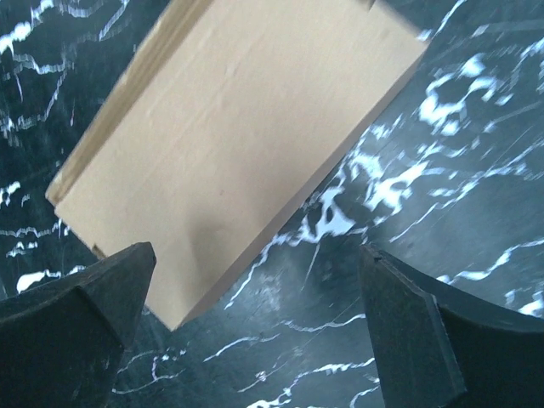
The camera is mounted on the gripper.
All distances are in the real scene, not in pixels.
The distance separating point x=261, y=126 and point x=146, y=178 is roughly 6cm.
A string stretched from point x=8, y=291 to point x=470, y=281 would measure 31cm.
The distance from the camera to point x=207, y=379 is 24cm.
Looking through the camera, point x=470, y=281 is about 21cm away.
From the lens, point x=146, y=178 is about 18cm away.
